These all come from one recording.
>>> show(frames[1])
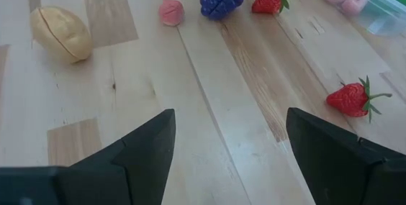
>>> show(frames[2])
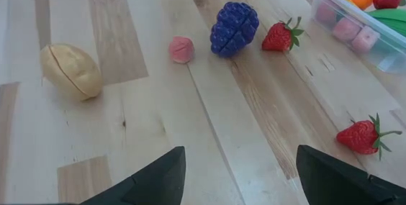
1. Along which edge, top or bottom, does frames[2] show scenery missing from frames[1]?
top
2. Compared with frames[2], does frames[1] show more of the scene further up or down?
down
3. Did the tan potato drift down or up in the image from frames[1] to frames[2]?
down
